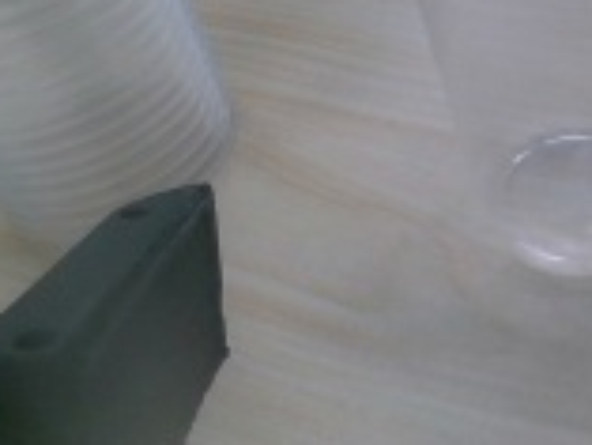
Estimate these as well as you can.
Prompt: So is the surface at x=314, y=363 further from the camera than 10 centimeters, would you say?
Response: Yes

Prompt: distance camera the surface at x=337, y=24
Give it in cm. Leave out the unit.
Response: 26.9

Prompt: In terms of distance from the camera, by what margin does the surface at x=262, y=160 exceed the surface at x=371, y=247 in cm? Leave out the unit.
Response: 3.3

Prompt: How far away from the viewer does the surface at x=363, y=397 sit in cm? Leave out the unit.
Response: 16.9

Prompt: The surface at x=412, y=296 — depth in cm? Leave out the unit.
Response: 18.3

